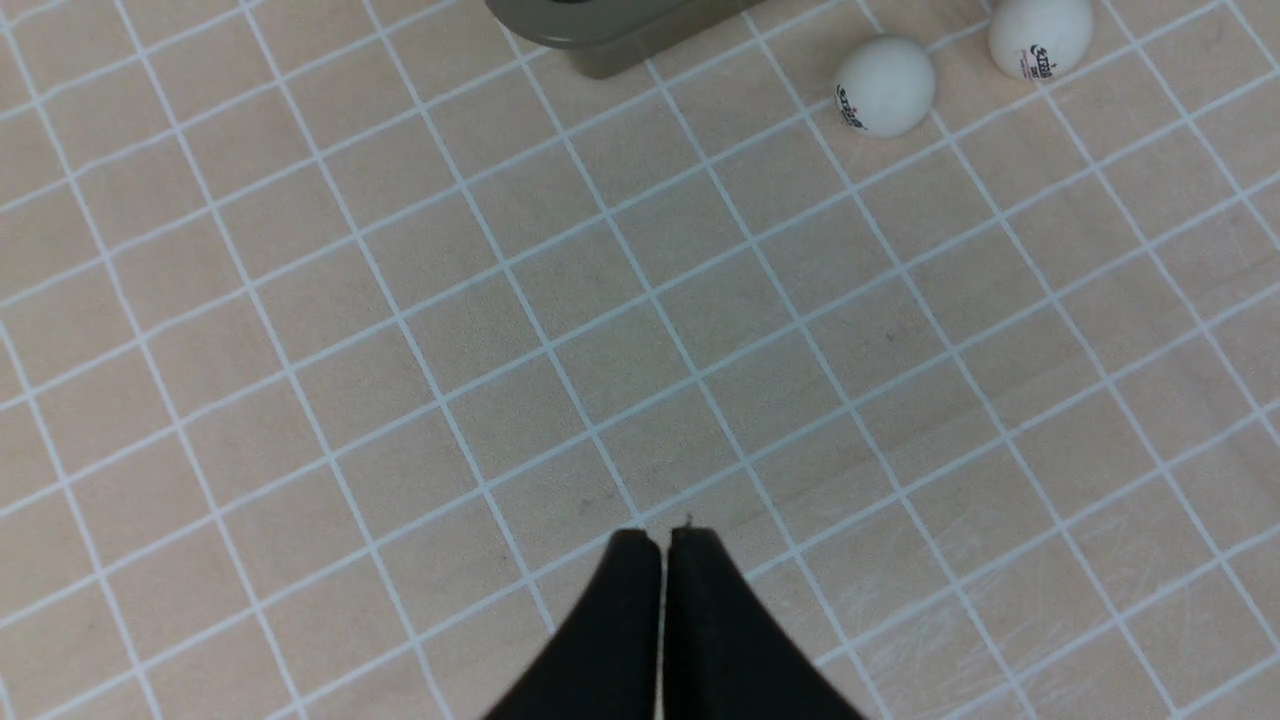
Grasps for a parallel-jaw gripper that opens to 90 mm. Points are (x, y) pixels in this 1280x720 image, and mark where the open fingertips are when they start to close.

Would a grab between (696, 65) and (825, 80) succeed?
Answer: No

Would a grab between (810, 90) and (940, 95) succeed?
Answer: Yes

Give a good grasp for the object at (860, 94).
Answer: [[809, 74], [941, 136]]

